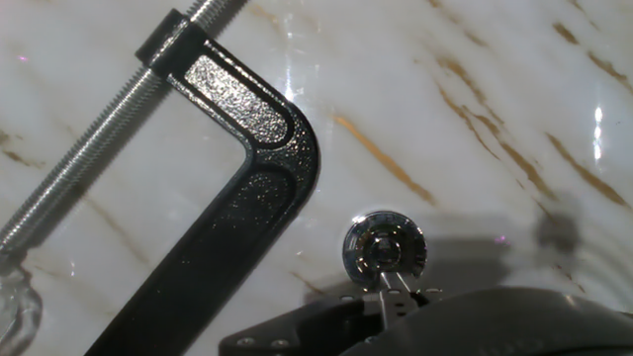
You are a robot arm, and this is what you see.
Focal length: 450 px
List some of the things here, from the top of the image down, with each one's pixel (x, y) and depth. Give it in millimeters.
black metal c-clamp: [192, 283], 282 mm
clear plastic object: [21, 309], 288 mm

